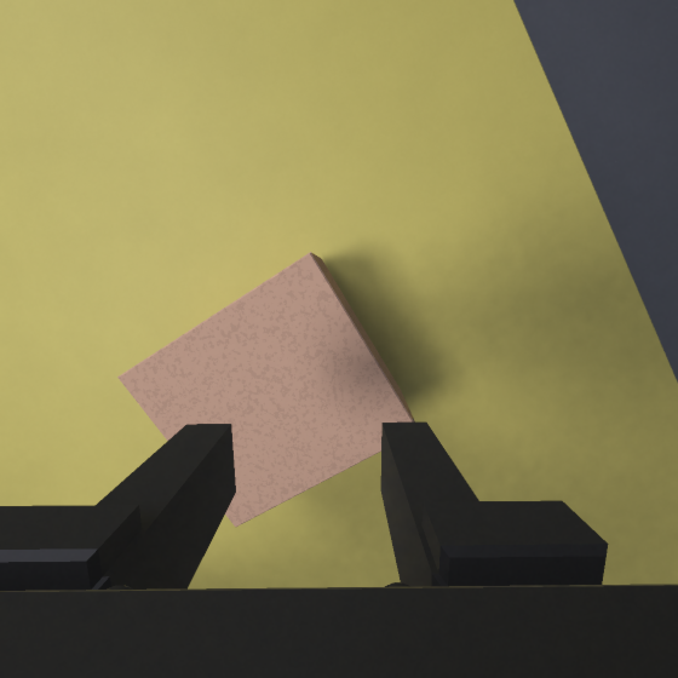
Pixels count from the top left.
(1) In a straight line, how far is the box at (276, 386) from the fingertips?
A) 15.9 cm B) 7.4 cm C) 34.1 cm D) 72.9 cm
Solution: B)
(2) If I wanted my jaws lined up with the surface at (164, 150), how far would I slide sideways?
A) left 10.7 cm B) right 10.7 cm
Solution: A)
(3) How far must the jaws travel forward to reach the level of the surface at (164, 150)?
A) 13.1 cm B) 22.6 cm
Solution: A)
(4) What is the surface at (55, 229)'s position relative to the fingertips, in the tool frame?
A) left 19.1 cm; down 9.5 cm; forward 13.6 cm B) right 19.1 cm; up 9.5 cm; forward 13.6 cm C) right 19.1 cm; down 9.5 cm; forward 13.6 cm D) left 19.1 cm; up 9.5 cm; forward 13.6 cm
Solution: D)
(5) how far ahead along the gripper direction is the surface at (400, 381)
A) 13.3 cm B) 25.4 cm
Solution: A)
